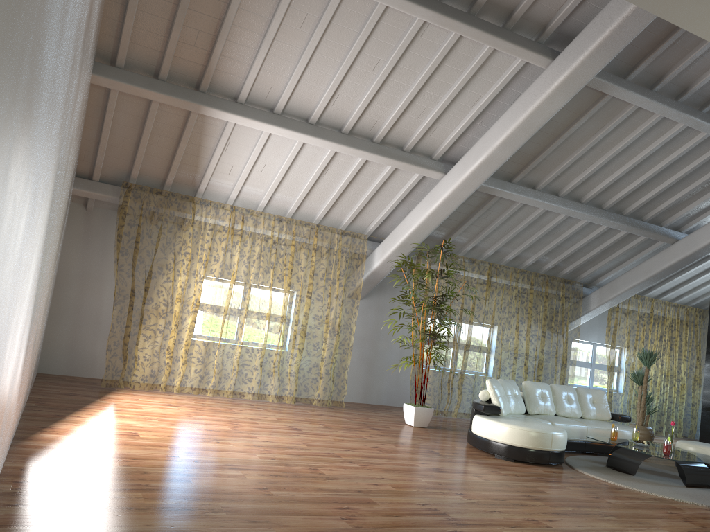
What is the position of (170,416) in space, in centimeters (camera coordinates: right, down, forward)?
(-185, 151, 616)

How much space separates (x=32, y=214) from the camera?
2.21 meters

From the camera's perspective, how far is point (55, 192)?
3557 mm

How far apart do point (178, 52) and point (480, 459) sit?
5.16 metres

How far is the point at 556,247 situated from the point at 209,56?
638 cm

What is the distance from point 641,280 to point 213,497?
8.60 meters

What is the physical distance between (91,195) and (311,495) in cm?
540

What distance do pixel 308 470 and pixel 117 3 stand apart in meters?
4.55

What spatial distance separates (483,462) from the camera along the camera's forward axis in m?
6.12

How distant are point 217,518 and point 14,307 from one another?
5.50 ft

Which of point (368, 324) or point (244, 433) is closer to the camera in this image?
point (244, 433)

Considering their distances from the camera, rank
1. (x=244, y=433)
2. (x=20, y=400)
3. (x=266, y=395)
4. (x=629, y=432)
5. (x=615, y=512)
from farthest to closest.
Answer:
1. (x=266, y=395)
2. (x=629, y=432)
3. (x=244, y=433)
4. (x=615, y=512)
5. (x=20, y=400)

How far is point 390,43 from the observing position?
6.32 meters

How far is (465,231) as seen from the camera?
951cm

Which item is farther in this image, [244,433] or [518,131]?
[518,131]

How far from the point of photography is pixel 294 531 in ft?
10.6

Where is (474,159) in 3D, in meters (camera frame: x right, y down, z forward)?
(1.41, -1.26, 7.26)

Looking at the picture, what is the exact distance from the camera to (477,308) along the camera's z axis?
47.5ft

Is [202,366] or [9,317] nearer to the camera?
[9,317]

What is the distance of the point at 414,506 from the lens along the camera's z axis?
13.4 feet

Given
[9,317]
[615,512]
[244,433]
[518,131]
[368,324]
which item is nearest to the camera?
[9,317]

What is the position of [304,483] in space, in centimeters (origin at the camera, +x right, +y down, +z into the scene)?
(-35, 151, 425)

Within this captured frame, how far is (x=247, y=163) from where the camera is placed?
7.72 metres
